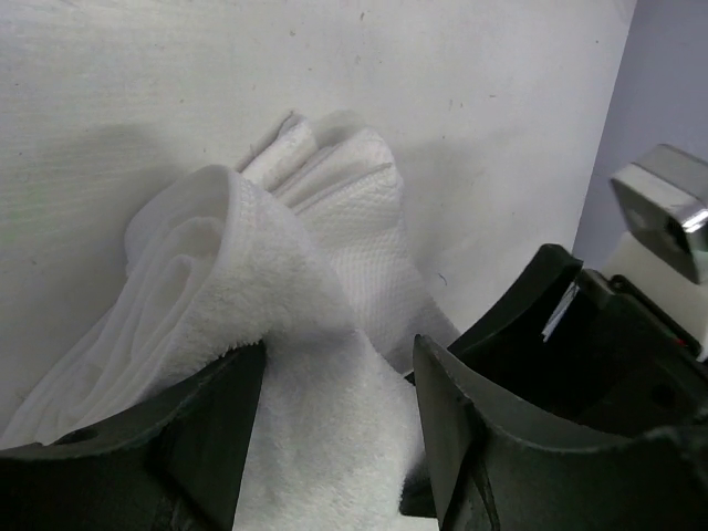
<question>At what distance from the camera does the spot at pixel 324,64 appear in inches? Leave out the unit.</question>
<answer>7.4</answer>
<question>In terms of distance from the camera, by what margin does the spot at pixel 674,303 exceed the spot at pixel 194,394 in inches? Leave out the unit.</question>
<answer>3.1</answer>
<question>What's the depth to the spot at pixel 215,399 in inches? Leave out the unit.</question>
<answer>3.9</answer>
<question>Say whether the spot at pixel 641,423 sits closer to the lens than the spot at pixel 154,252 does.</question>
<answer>No</answer>
